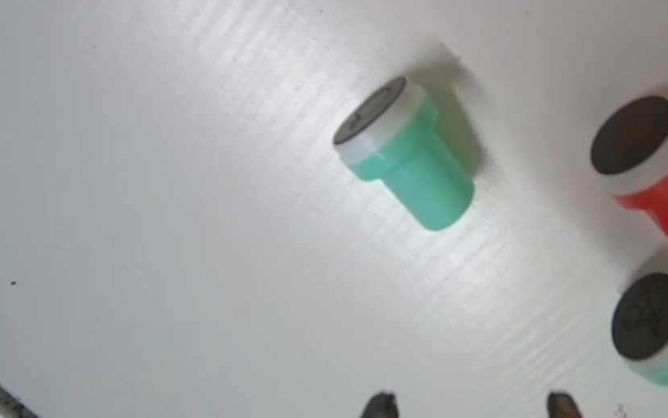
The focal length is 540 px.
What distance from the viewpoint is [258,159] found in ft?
0.561

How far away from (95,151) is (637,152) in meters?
0.157

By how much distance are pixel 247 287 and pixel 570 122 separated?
0.368ft

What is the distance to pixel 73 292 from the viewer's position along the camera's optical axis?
0.697 feet

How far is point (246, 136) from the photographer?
169 millimetres

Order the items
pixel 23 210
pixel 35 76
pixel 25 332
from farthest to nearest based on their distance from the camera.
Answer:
pixel 25 332 > pixel 23 210 > pixel 35 76

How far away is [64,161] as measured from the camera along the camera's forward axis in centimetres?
19.3

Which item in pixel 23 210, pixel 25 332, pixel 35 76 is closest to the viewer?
pixel 35 76

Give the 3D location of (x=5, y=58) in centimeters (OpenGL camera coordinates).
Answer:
(-9.3, 4.3, -18.4)

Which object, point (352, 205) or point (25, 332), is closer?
point (352, 205)

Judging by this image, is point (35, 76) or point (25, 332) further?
point (25, 332)

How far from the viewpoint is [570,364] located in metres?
0.165

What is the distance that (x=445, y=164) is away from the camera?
136mm

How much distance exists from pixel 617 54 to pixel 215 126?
116mm

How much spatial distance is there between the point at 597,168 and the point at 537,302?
0.170 ft

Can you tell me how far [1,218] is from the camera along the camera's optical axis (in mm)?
209

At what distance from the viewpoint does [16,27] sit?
0.179 metres

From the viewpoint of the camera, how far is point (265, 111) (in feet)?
0.539

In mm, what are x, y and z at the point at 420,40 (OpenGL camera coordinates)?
(24, 42, -141)

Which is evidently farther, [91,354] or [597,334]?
[91,354]

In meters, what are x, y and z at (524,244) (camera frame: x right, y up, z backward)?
(0.056, -0.010, -0.154)

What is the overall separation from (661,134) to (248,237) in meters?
0.124

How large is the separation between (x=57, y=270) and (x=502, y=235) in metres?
0.146
